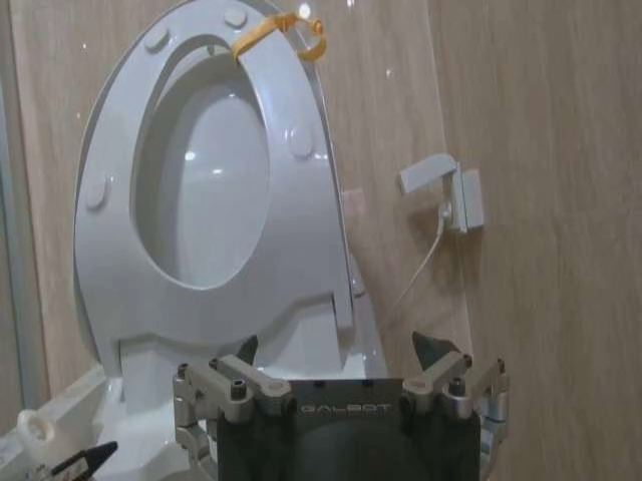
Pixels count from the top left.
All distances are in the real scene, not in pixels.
Say how far the spot at pixel column 67, row 26 is from the spot at pixel column 17, row 61.
=> About 147mm.
Give the depth of the spot at pixel column 482, row 328 relative to the camera.
=> Looks like 703mm.
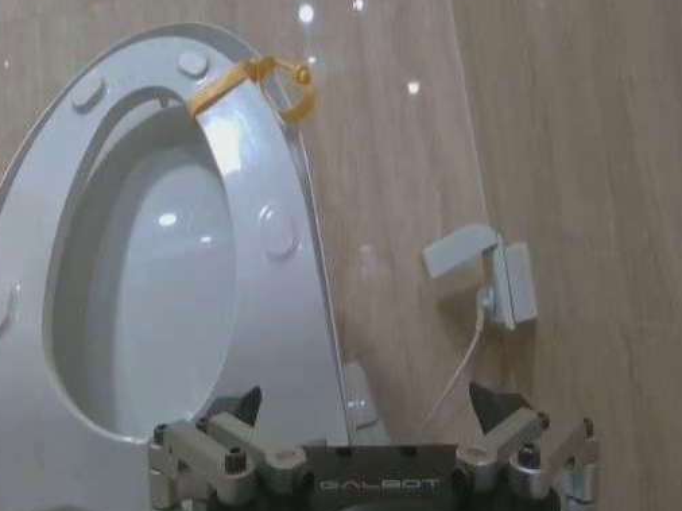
Say how far the spot at pixel column 639, row 332 is from the spot at pixel column 634, row 31.
=> About 211mm.
Give the depth of the spot at pixel column 2, row 235 relative to the camera.
=> Looks like 479mm.
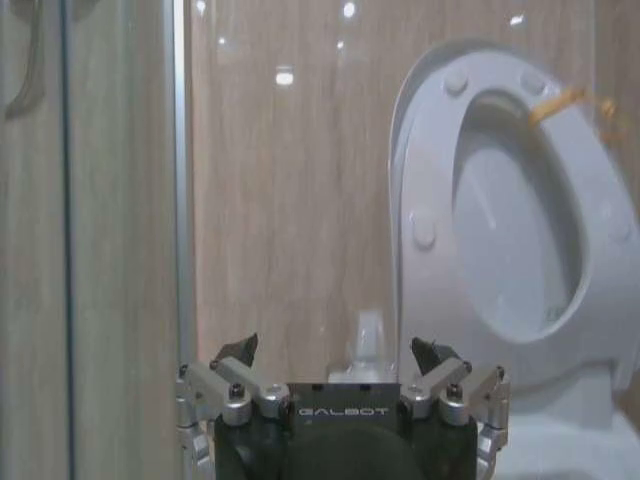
Say how far the spot at pixel column 247, row 82 is from the spot at pixel column 357, row 306.
=> About 499mm.
Give the depth of the spot at pixel column 300, row 79 relative to the camera.
=> Looks like 809mm.
